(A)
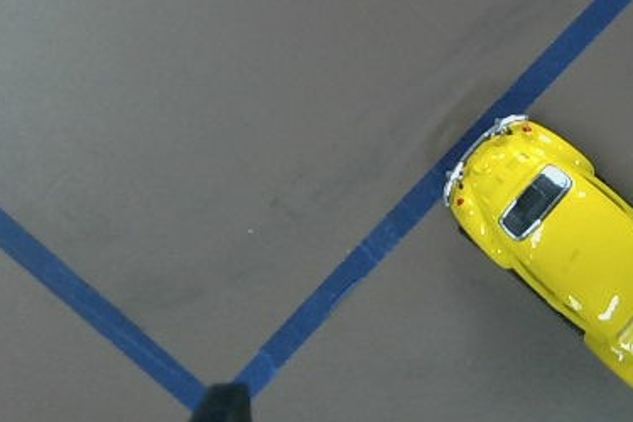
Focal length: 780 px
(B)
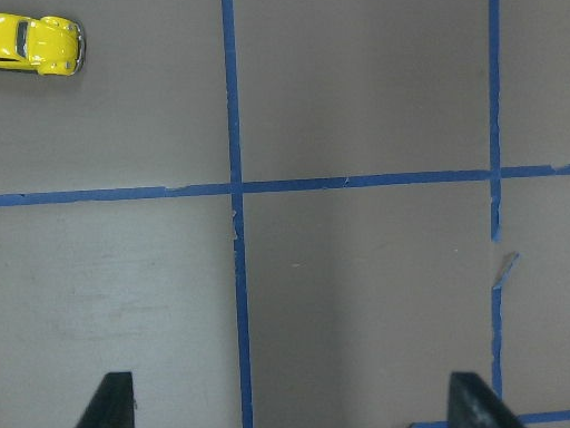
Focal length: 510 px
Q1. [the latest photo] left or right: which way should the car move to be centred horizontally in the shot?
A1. right

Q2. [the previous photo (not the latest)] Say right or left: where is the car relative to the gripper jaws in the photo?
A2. right

